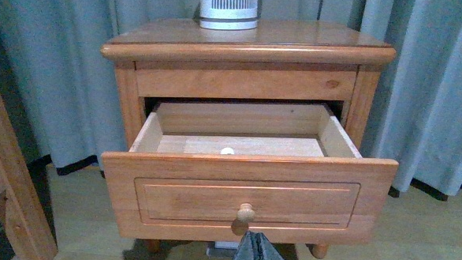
The drawer near [246, 194] closer than 0.7 m to the fingertips? yes
